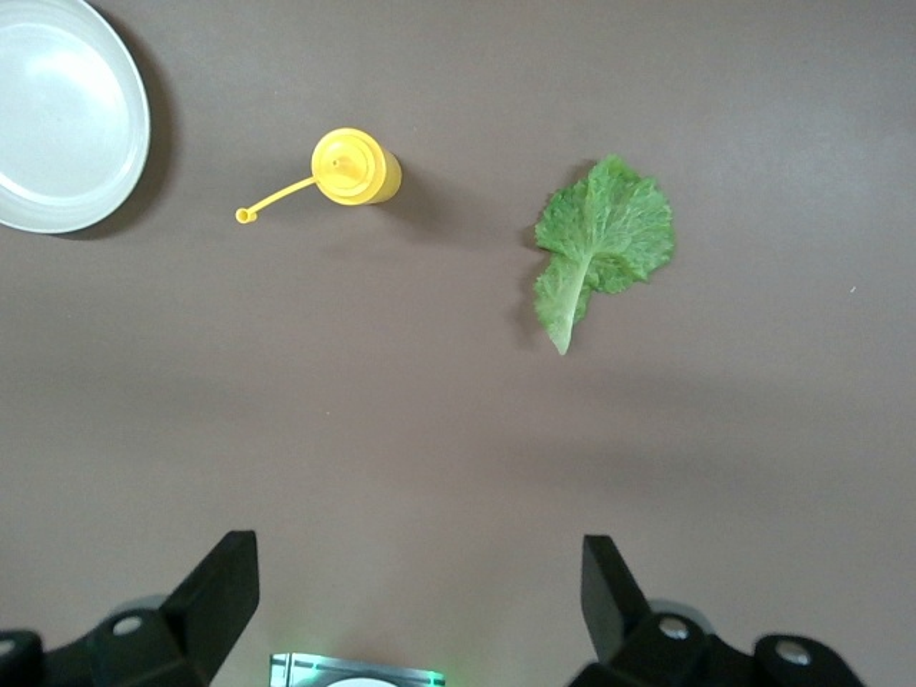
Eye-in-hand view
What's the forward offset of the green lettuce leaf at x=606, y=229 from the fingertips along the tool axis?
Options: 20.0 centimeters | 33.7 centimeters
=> 33.7 centimeters
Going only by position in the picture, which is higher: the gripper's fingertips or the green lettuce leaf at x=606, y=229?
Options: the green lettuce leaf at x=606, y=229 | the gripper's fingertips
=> the green lettuce leaf at x=606, y=229
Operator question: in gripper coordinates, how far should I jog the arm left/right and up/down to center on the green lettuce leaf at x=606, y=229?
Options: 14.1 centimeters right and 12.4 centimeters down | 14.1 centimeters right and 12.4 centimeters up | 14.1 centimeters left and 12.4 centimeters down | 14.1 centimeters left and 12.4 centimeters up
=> 14.1 centimeters right and 12.4 centimeters up
